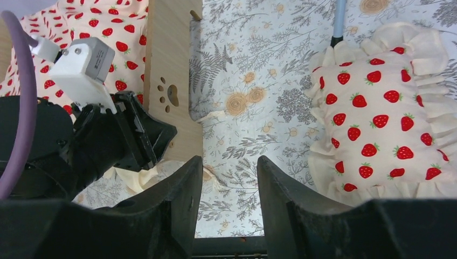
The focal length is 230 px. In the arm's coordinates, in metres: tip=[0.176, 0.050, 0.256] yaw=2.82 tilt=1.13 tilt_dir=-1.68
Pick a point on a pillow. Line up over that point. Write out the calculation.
Pillow: at (380, 116)
Spot straight below the gripper: (295, 172)
Offset right in the picture ≈ 0.118 m
Offset up in the picture ≈ 0.064 m
Picture right, in the arm's axes = (cos(yaw), sin(yaw)) = (cos(2.82), sin(2.82)) = (-0.949, 0.316)
Picture up, in the arm's axes = (-sin(yaw), cos(yaw)) = (-0.316, -0.949)
Move = offset right × picture right + offset up × picture up = 0.118 × (-0.949, 0.316) + 0.064 × (-0.316, -0.949) = (-0.132, -0.023) m
Goal = tip + move = (0.176, 0.050) + (-0.132, -0.023) = (0.044, 0.027) m
Distance to move = √((-0.132)² + (-0.023)²) = 0.134 m
Lined up before moving (within 0.02 m)? 0.134 ≥ 0.02, so no
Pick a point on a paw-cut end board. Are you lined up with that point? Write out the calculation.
Paw-cut end board: at (170, 65)
Spot straight below the gripper: (295, 172)
Offset right in the picture ≈ -0.159 m
Offset up in the picture ≈ 0.165 m
Picture right, in the arm's axes = (cos(yaw), sin(yaw)) = (cos(2.82), sin(2.82)) = (-0.949, 0.316)
Picture up, in the arm's axes = (-sin(yaw), cos(yaw)) = (-0.316, -0.949)
Move = offset right × picture right + offset up × picture up = -0.159 × (-0.949, 0.316) + 0.165 × (-0.316, -0.949) = (0.099, -0.207) m
Goal = tip + move = (0.176, 0.050) + (0.099, -0.207) = (0.275, -0.157) m
Distance to move = √(0.099² + (-0.207)²) = 0.229 m
Lined up (within 0.02 m)? 0.229 ≥ 0.02, so no
